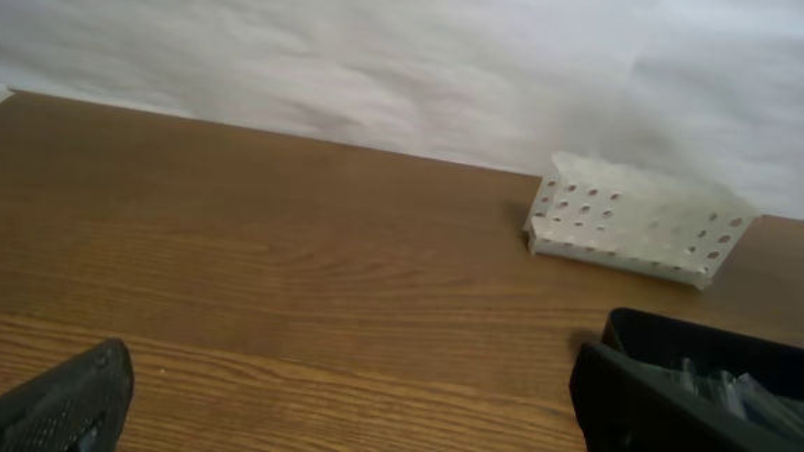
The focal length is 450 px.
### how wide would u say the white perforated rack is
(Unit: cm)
10.3 cm

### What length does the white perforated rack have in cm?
19.5 cm

